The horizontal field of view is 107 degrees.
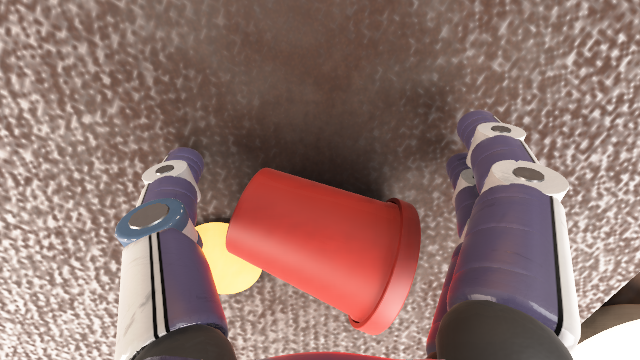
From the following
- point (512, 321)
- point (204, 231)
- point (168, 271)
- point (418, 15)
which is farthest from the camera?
point (204, 231)

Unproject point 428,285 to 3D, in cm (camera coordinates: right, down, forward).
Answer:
(8.0, 7.7, 17.4)

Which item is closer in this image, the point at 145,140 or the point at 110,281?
the point at 145,140

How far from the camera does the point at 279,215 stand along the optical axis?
0.103 m

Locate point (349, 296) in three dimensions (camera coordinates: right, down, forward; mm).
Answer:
(13, 49, 101)

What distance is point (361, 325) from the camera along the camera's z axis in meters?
0.104

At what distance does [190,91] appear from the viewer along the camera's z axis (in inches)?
5.23

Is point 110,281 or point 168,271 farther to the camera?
point 110,281

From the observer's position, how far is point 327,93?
0.135 metres

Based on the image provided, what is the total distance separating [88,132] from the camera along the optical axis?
0.454ft

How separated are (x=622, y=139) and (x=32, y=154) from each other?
0.356m

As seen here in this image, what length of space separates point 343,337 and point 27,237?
231 mm

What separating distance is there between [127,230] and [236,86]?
91 mm

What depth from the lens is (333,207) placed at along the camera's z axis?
0.353 feet

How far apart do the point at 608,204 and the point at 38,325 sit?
41.4 cm

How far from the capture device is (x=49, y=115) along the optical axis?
135 millimetres

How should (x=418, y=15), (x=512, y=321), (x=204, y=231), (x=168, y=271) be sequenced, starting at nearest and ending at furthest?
(x=512, y=321)
(x=168, y=271)
(x=418, y=15)
(x=204, y=231)

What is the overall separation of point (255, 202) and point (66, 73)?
0.131 meters

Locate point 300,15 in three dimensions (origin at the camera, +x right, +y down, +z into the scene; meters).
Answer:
(-0.010, -0.085, 0.123)

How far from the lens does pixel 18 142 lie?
0.139m

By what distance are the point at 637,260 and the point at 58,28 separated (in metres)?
0.392

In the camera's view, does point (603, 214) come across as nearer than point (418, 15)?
No

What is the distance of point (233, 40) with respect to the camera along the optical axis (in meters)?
0.126
